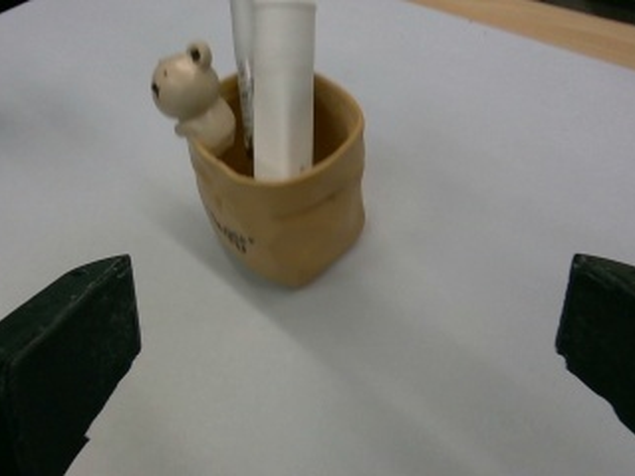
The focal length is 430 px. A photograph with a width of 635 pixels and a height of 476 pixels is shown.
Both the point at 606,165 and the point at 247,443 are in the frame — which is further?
the point at 606,165

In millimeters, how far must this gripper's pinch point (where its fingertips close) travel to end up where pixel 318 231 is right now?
71

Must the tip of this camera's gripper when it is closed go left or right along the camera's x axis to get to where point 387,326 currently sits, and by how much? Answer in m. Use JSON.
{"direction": "right", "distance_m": 0.027}

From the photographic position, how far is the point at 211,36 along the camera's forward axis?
37.2 cm

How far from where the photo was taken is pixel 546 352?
0.618ft

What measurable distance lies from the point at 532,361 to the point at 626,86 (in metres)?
0.216

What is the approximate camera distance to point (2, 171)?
29.0cm

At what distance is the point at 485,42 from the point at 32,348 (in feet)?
1.179

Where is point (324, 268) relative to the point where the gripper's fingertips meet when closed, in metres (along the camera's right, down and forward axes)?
(-0.003, 0.009, 0.100)

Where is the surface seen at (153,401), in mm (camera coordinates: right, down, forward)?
(-72, 72, 187)

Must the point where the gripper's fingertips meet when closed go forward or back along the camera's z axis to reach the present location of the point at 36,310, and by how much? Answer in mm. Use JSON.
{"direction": "back", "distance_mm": 44}

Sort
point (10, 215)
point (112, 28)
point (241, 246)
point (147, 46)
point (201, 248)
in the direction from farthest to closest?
point (112, 28) > point (147, 46) > point (10, 215) > point (201, 248) > point (241, 246)

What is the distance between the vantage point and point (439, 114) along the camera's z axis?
0.287 meters

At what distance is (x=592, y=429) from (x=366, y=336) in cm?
9.4

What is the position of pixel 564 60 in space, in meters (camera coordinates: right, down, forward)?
(0.177, -0.127, 0.311)

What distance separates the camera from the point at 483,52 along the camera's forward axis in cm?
32.4

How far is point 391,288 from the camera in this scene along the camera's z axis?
0.213m

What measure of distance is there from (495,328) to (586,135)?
0.487ft

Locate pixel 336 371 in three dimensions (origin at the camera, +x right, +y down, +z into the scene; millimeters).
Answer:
(8, 59, 190)

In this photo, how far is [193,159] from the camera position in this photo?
0.180m

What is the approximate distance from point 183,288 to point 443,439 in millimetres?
140

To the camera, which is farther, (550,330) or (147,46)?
(147,46)

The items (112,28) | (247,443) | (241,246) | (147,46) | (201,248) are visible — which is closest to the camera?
(247,443)

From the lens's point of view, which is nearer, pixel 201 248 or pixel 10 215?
pixel 201 248

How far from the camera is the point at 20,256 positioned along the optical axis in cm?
24.3

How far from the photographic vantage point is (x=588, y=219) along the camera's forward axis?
8.99 inches

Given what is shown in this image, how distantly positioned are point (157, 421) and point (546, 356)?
0.169m
